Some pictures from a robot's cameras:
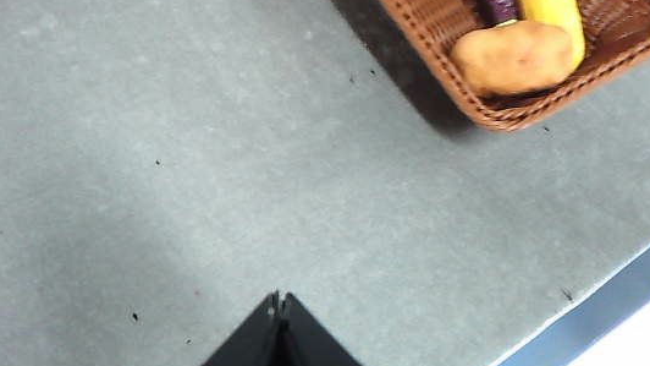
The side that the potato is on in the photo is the right.
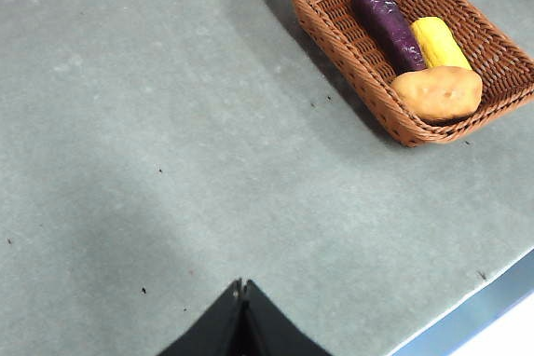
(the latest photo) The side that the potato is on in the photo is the right.
